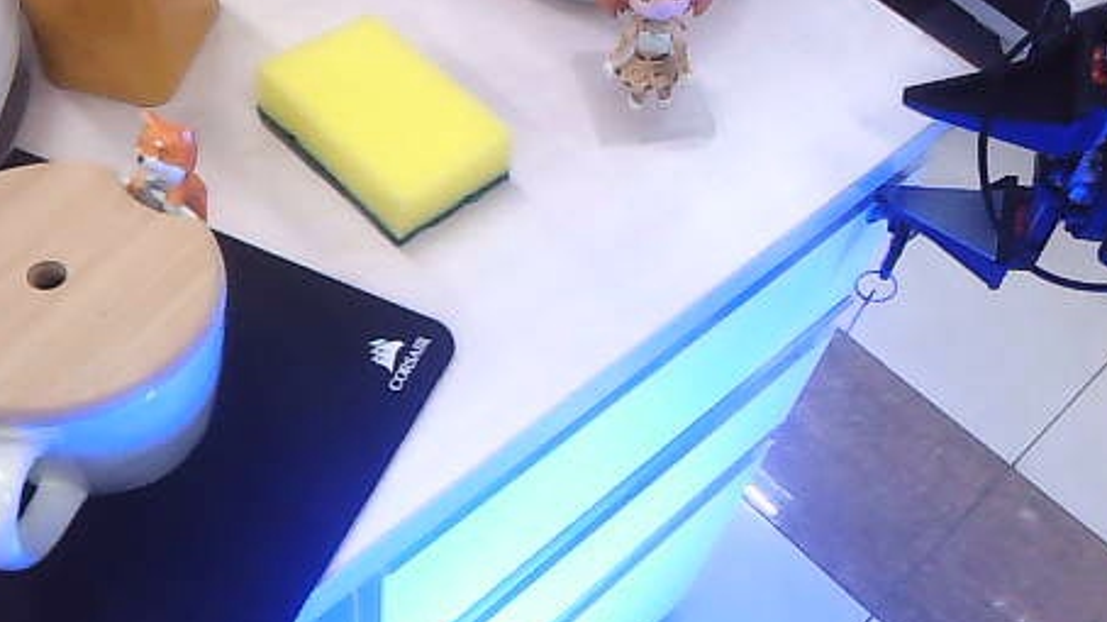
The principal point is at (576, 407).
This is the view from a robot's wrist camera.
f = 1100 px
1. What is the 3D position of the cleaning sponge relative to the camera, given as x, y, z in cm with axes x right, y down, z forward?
[-8.6, -12.5, 48.5]
